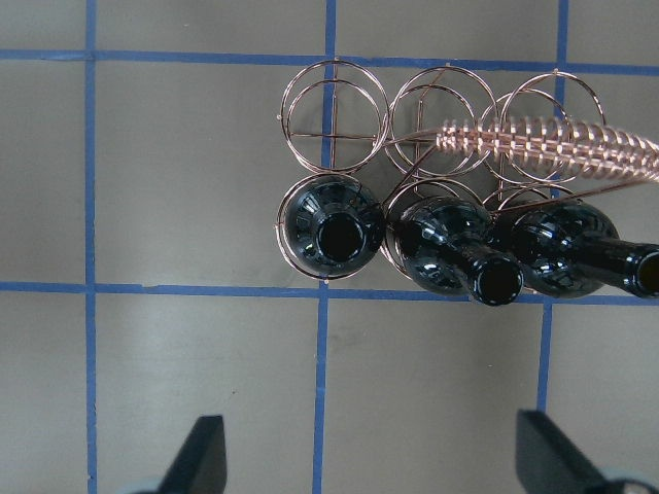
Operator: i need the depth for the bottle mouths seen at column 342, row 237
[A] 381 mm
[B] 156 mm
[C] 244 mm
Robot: [C]
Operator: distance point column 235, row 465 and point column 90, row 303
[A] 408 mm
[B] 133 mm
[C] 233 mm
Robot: [C]
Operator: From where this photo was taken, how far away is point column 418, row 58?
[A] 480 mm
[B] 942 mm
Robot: [A]
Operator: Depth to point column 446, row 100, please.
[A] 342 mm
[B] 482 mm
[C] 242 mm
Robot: [B]
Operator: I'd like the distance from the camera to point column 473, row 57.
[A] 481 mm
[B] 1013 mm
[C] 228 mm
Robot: [A]
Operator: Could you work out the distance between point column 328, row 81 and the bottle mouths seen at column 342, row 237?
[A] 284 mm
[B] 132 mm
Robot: [A]
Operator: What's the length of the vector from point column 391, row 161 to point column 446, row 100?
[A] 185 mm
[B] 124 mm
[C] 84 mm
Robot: [C]
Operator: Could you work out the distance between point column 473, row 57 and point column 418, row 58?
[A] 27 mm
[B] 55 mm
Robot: [B]
